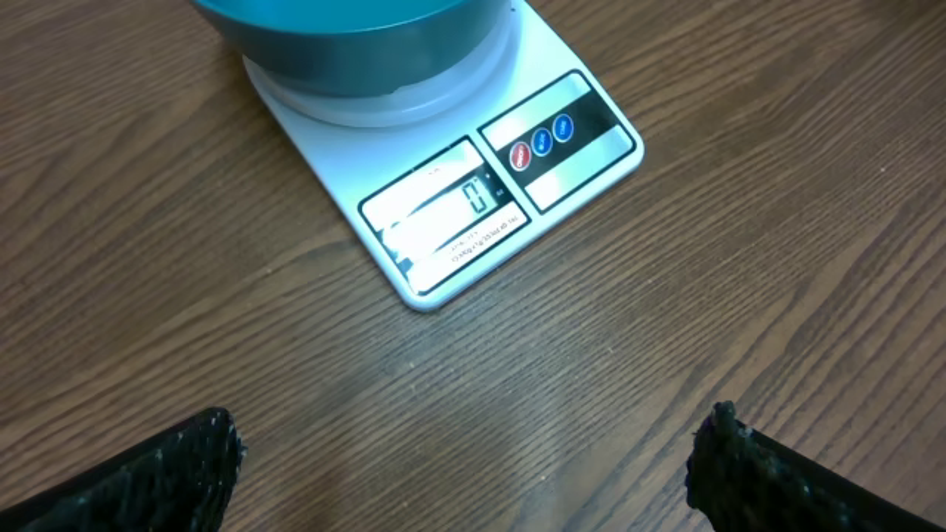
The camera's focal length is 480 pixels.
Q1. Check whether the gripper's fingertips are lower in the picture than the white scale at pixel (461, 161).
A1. Yes.

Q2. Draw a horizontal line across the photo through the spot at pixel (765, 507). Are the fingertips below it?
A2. No.

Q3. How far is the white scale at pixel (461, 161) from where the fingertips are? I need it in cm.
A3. The fingertips are 17.1 cm from the white scale at pixel (461, 161).

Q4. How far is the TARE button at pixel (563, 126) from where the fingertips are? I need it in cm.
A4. The fingertips are 19.6 cm from the TARE button at pixel (563, 126).

